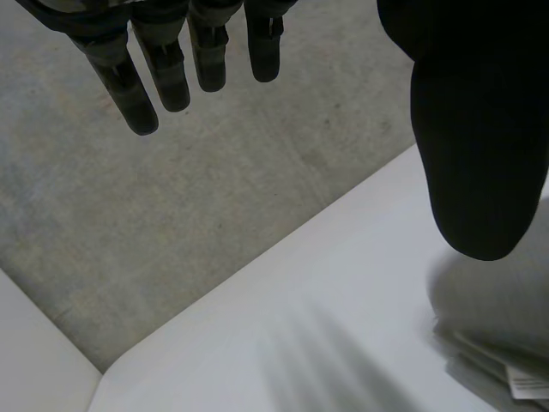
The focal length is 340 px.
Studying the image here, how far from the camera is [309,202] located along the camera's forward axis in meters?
0.72

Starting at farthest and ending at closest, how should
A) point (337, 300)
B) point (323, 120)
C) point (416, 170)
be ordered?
1. point (323, 120)
2. point (416, 170)
3. point (337, 300)

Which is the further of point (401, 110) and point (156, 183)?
point (401, 110)

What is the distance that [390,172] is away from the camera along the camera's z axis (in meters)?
0.69

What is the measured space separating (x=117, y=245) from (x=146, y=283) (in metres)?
0.09

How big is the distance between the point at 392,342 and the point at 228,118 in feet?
1.66

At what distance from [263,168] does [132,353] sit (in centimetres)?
44.4

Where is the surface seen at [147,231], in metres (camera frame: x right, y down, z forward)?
(-0.249, 0.044, 0.653)

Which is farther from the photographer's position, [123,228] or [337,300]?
[123,228]

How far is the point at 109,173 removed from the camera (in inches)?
24.51

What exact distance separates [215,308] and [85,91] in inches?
17.78

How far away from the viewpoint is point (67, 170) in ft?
1.99

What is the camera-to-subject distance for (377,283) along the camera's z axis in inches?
15.42

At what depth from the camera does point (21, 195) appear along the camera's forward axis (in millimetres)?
593

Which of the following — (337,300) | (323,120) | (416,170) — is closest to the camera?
(337,300)

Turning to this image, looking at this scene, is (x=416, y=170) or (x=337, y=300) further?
(x=416, y=170)

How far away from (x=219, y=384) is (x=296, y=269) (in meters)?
0.21

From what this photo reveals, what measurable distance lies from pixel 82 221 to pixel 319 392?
0.53 meters

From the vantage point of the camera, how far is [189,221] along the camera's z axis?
2.198 feet

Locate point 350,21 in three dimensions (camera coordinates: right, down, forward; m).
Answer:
(0.155, -0.389, 0.691)

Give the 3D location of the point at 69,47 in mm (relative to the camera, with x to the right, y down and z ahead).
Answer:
(-359, -280, 580)

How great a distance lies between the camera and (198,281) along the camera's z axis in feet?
2.27

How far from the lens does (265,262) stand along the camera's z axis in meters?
0.66
